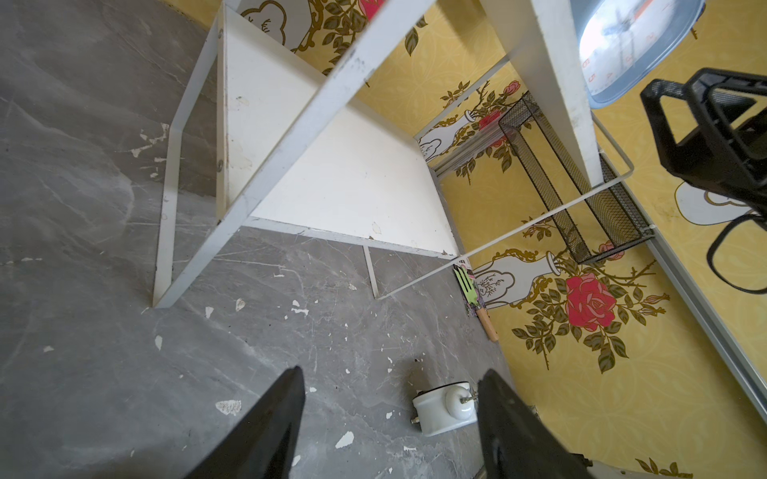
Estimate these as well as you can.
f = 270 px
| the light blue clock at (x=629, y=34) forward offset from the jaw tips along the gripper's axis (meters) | 0.17 |
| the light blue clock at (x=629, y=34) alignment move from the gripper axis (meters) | 0.18 right; 0.12 up |
